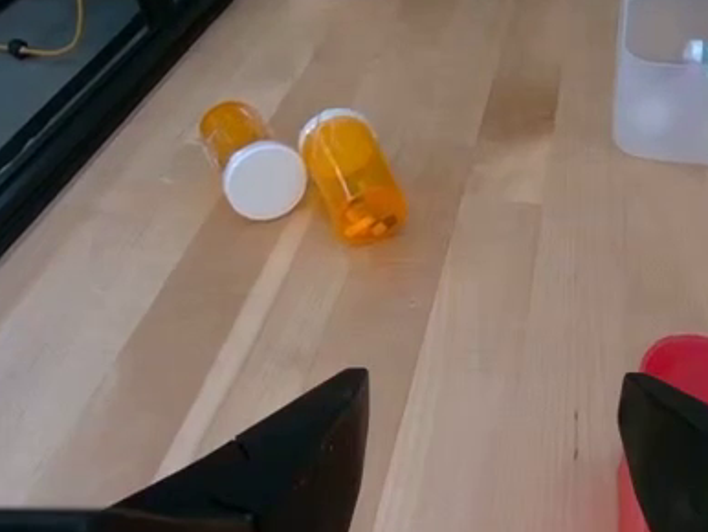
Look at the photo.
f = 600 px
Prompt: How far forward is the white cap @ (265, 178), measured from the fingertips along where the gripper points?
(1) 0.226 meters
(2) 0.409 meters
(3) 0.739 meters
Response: 1

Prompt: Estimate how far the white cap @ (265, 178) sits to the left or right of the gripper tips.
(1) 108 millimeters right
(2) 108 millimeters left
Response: 2

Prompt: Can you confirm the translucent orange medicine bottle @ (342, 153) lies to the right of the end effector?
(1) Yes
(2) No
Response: 2

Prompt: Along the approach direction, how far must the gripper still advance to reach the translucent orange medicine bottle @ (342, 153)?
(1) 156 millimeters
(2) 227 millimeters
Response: 2

